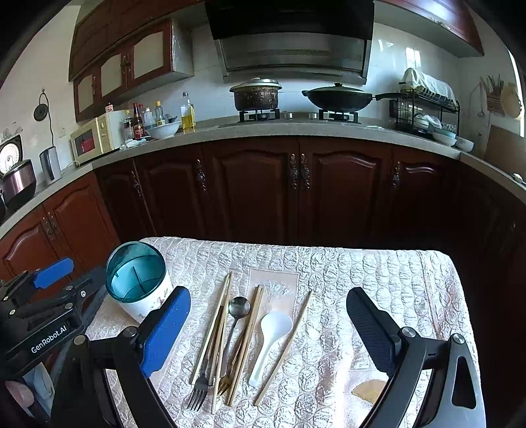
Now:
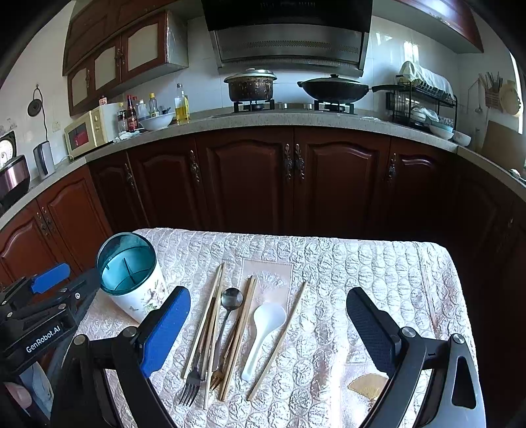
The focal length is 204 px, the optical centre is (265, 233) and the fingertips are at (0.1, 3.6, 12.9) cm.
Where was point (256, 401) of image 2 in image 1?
[263, 406]
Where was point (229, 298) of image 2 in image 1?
[237, 306]
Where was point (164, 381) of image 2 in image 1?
[172, 386]
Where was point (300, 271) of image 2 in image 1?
[306, 280]
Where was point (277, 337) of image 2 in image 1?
[284, 344]
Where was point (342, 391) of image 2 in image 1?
[346, 396]
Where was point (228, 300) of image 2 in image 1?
[236, 309]
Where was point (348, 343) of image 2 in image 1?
[353, 350]
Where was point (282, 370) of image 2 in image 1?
[288, 377]
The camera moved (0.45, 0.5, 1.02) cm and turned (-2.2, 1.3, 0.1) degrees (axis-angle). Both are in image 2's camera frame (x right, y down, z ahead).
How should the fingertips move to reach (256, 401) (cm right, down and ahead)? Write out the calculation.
In image 1: (263, 406)
Lens distortion: too large to triangulate
Depth ≈ 21.0 cm
Right of the camera ≈ -1.2 cm
Down from the camera ≈ 23.2 cm
Offset = (right, down, depth) - fingertips = (-1.2, 23.2, 21.0) - (0.1, 3.6, 12.9) = (-1.3, 19.6, 8.1) cm
Would the fingertips close on that exact spot? no
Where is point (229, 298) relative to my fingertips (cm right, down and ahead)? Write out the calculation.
In image 1: (237, 306)
Lens distortion: small
Corrected for the turn = (237, 306) rotated by (2.2, -1.3, -0.1) degrees = (233, 298)
Disparity in x = 233 - 229 = 4 px, too small to triangulate
Depth ≈ 35.0 cm
Right of the camera ≈ -6.4 cm
Down from the camera ≈ 11.6 cm
Offset = (right, down, depth) - fingertips = (-6.4, 11.6, 35.0) - (0.1, 3.6, 12.9) = (-6.5, 8.0, 22.1) cm
Would the fingertips close on that exact spot? no
